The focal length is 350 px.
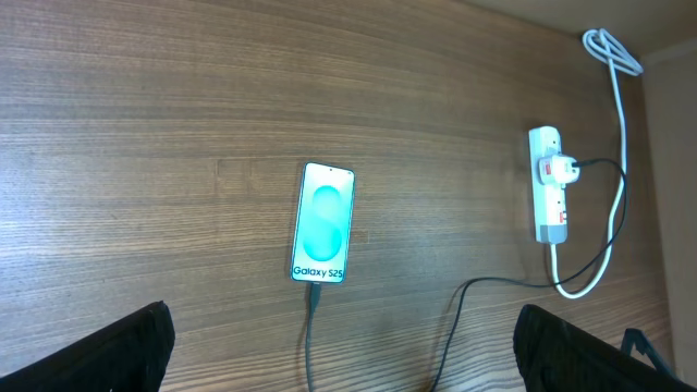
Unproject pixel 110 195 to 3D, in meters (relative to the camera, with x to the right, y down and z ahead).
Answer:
(-0.239, -0.002, 0.350)

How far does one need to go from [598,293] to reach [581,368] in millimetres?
767

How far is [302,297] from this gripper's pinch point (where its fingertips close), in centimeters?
34.7

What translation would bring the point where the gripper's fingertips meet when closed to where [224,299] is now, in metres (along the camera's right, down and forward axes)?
(-0.136, 0.080, 0.292)

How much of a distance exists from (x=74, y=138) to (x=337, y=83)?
0.300 m

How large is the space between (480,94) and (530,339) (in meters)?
0.570

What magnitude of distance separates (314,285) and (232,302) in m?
0.096

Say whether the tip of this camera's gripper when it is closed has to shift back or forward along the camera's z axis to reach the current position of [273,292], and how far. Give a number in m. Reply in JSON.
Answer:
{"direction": "forward", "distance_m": 0.317}

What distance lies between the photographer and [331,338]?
1.434ft

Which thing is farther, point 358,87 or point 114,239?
point 358,87

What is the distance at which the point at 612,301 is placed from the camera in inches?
27.56

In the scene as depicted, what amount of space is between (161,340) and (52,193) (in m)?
0.338

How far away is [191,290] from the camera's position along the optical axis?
37.4 centimetres

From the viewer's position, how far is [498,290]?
1.858 ft

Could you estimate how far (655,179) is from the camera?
0.813 meters

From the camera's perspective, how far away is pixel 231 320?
389mm

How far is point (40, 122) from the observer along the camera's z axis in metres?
0.331

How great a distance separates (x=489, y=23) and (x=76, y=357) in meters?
0.711

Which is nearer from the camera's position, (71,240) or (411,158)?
(71,240)

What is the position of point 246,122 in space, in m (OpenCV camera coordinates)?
(-0.121, -0.088, 0.416)

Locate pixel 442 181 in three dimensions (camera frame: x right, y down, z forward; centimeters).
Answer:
(14.1, -2.4, 53.6)

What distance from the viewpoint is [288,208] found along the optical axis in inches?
16.87

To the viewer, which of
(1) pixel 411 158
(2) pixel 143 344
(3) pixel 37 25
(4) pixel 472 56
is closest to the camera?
(2) pixel 143 344

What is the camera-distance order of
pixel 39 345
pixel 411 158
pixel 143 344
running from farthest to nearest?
pixel 411 158 > pixel 39 345 > pixel 143 344

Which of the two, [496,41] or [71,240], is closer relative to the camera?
[71,240]

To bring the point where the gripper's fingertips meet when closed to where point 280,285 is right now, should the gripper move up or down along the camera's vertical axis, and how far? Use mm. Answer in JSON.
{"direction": "down", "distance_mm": 71}

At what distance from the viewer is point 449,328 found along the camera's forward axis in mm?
517
